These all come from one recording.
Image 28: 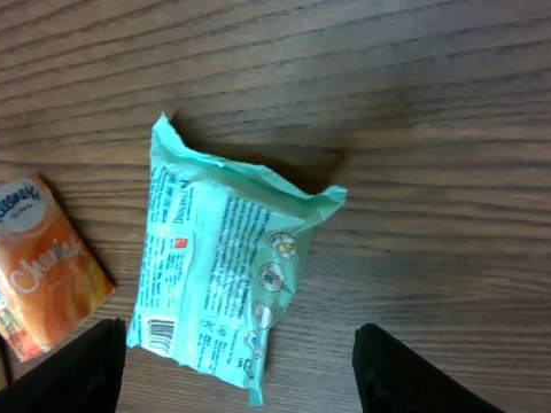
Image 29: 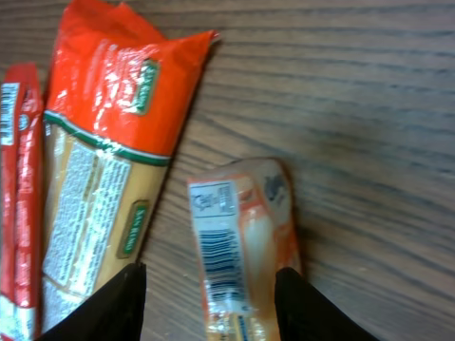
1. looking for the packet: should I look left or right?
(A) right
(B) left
(B)
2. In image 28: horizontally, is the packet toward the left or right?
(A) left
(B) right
(A)
